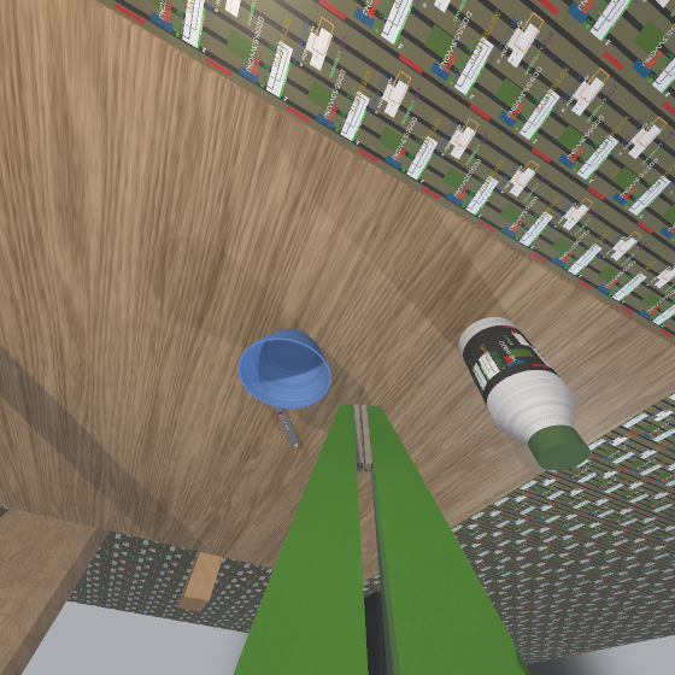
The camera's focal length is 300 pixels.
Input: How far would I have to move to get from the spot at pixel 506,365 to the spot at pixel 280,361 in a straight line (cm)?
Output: 20.7
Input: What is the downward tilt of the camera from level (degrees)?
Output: 56
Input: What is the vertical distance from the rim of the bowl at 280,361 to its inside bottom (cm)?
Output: 3.8
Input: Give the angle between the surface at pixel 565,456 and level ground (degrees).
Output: 0
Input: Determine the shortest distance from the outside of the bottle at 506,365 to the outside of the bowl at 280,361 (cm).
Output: 12.5
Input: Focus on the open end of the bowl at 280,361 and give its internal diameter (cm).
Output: 8.1
